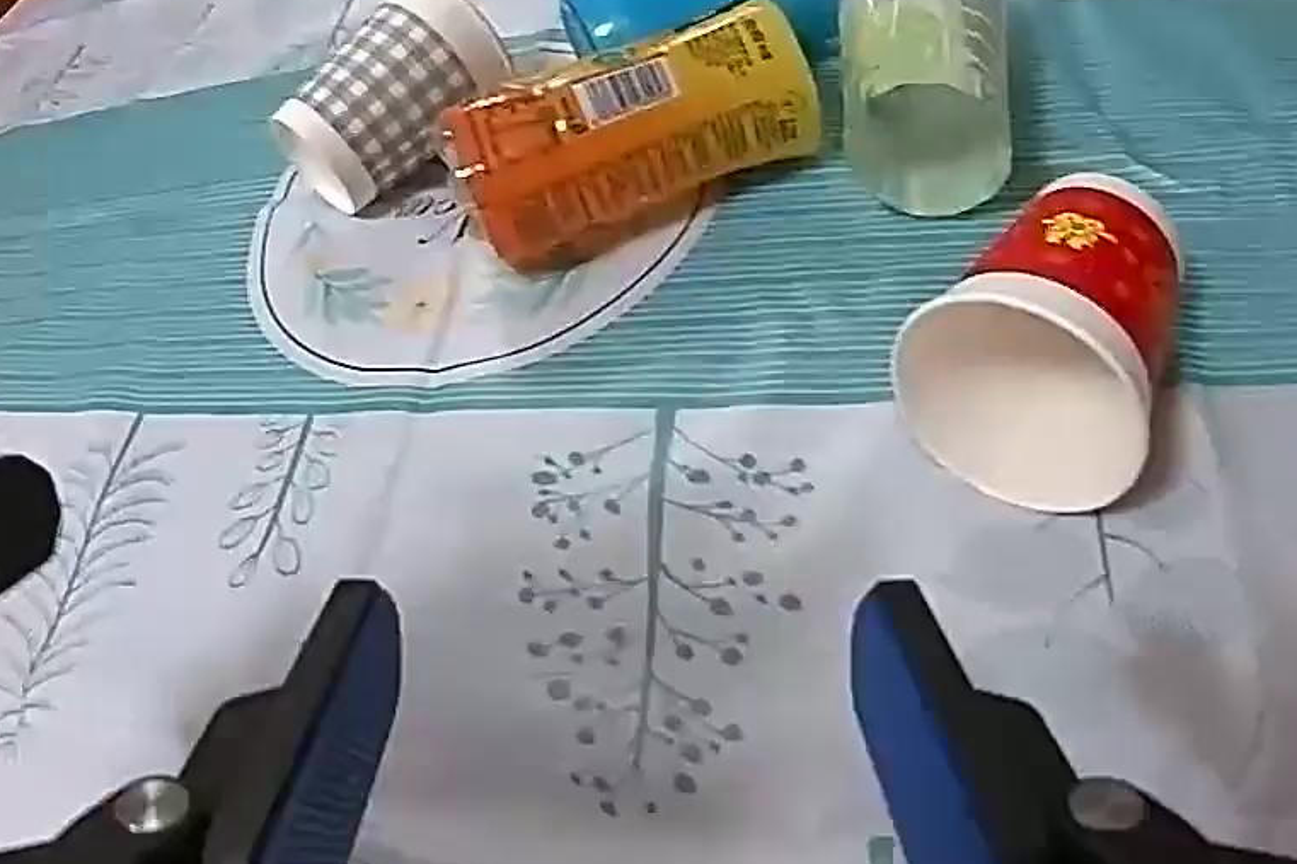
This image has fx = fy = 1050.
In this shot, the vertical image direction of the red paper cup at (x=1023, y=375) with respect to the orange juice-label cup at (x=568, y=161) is down.
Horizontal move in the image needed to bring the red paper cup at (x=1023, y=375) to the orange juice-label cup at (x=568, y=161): left.
